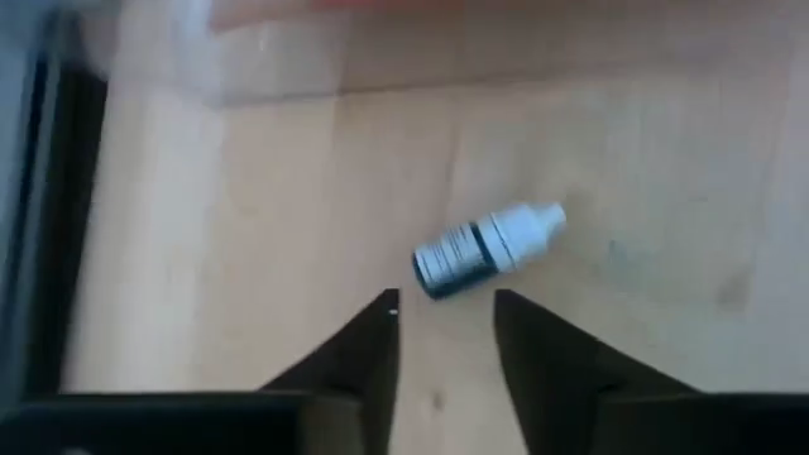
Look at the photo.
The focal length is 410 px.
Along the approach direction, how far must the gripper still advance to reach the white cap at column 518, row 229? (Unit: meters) Around 0.024 metres.
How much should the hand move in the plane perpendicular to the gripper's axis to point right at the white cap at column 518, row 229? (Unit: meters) Right 0.024 metres and up 0.012 metres.
